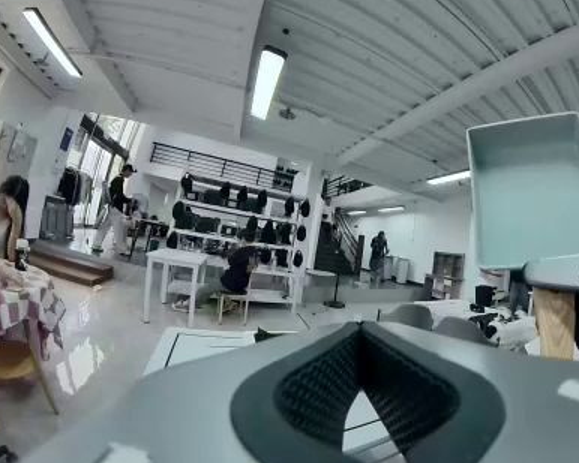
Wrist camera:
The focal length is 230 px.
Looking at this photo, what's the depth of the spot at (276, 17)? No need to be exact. 1.5 meters
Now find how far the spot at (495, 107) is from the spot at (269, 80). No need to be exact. 2.5 meters
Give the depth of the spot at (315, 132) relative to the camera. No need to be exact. 3.6 meters
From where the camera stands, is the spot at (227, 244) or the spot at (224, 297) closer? the spot at (224, 297)
